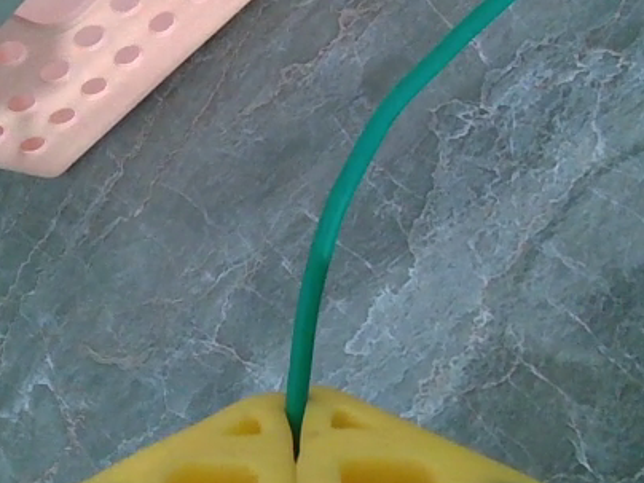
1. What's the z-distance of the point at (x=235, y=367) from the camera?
The image puts the point at (x=235, y=367) at a depth of 17.8 cm.
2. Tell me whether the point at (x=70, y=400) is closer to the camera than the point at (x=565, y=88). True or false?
False.
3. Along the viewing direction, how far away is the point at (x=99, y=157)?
Along the camera's viewing axis, the point at (x=99, y=157) is 21.0 cm out.
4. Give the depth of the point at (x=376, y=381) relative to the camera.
The depth of the point at (x=376, y=381) is 16.0 cm.
